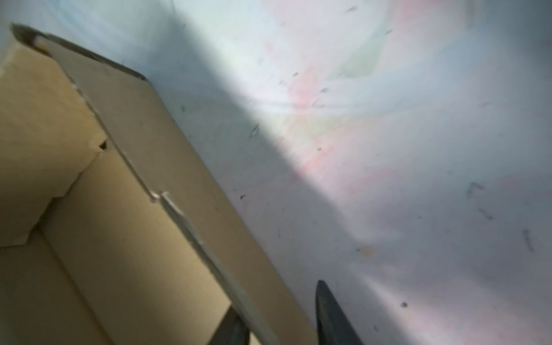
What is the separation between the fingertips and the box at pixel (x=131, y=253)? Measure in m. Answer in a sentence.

Right now, the box at pixel (x=131, y=253) is 0.113 metres from the gripper tips.

